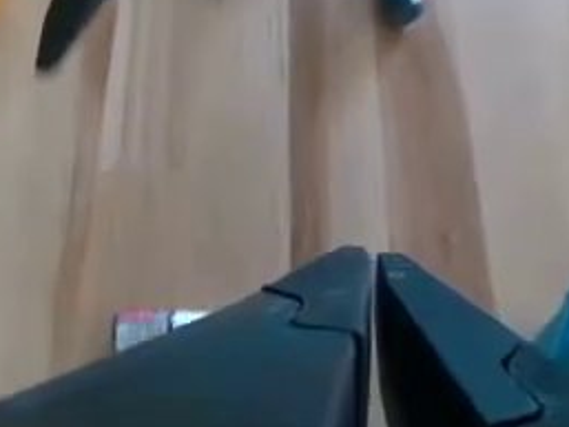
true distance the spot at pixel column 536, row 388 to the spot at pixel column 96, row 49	327 mm
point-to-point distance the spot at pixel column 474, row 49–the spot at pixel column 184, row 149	159 mm
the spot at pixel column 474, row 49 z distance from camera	367 mm
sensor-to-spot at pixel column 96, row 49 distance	355 mm
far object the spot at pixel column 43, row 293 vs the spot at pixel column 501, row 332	the spot at pixel column 43, row 293
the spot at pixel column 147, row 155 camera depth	334 mm
